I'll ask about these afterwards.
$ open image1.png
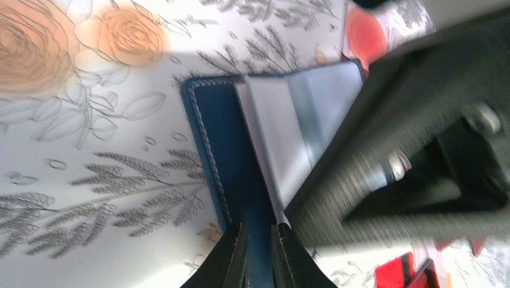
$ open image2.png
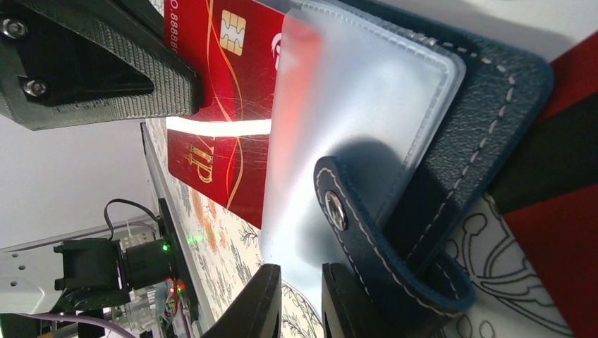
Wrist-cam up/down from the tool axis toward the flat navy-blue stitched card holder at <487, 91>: up
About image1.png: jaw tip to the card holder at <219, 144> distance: 5.4 centimeters
